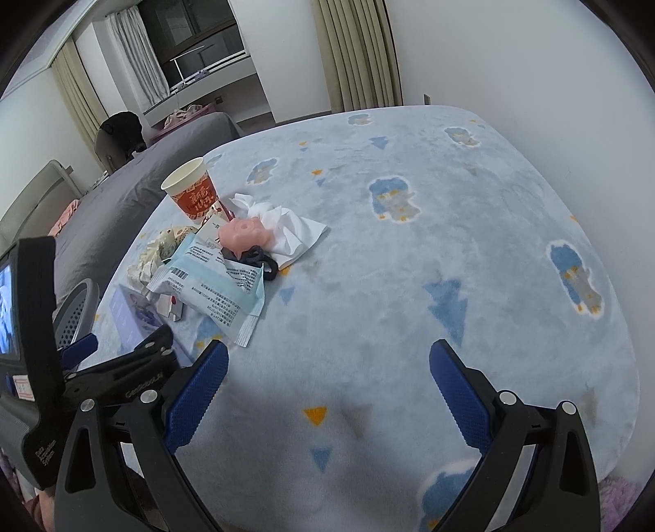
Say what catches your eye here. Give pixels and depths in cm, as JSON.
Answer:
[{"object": "wipes pack", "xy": [213, 282], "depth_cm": 19.6}]

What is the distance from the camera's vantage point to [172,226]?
0.355 metres

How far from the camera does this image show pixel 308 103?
1.660m

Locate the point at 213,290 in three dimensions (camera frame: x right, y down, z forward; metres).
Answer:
(-0.096, 0.009, 0.195)

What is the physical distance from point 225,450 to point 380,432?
11.2cm

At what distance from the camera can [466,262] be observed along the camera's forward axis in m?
0.192

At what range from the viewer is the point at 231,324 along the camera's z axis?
0.193 meters

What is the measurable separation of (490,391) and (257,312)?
18.2cm

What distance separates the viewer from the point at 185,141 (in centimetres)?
79.6

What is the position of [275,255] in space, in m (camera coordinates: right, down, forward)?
(-0.052, -0.023, 0.237)

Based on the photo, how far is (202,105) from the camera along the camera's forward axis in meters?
1.927

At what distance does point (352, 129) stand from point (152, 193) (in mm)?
674

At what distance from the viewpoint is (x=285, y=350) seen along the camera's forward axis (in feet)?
0.603

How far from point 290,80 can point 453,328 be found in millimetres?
2107

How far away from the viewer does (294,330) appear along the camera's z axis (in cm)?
19.3

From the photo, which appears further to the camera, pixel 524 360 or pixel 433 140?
pixel 433 140

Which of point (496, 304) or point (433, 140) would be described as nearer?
point (496, 304)
